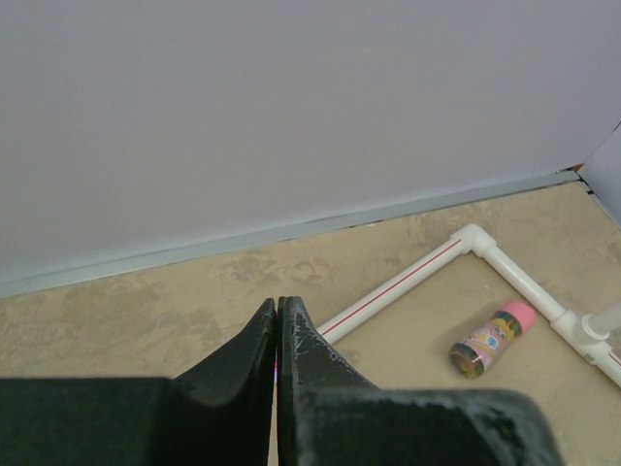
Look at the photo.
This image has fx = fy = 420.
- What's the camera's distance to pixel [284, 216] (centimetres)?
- 59.8 cm
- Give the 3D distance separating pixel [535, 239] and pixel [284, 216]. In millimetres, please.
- 388 mm
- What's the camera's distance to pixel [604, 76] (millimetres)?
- 591 mm
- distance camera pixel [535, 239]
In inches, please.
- 25.3 in
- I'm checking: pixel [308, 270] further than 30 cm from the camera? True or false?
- true
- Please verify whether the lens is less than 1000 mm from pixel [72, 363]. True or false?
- true
